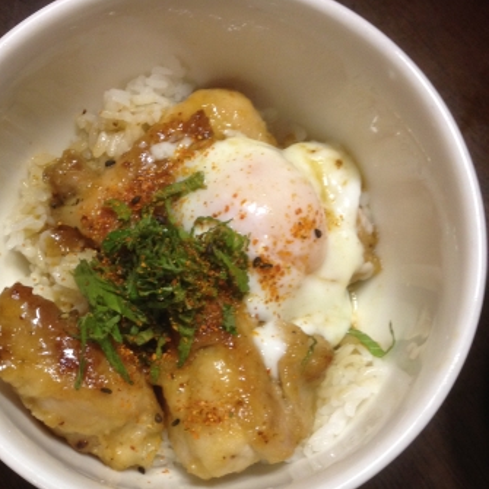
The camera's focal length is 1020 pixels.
Question: How far is the chopped herb garnish located at <159, 280> located from the egg yolk located at <260, 215>?
Answer: 3.1 cm

Question: Would you mind estimating how wide the egg yolk located at <260, 215> is?
Answer: 4.0 cm

Question: Would a 10 cm slot accommodate the chopped herb garnish located at <159, 280> widthwise? Reply YES or NO.
Answer: YES

Question: What's the distance from my viewpoint to the chopped herb garnish located at <159, 280>?
Answer: 24.3 cm

